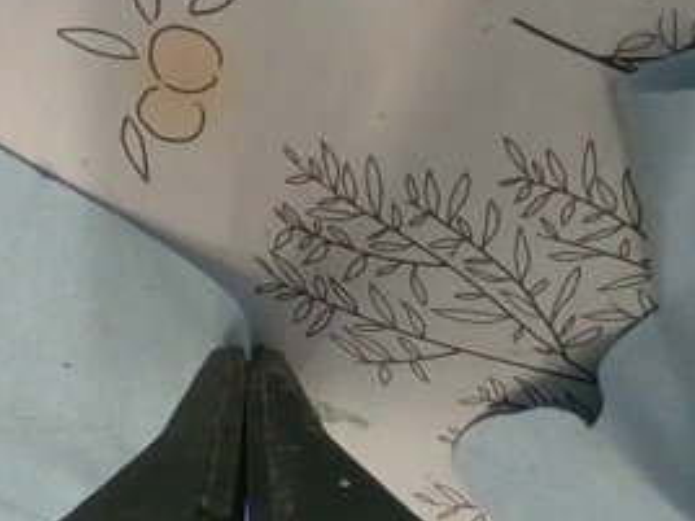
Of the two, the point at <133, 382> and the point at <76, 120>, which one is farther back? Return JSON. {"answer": "point at <133, 382>"}
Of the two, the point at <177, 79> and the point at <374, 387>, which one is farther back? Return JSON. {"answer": "point at <374, 387>"}
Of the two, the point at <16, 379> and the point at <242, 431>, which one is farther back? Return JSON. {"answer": "point at <16, 379>"}
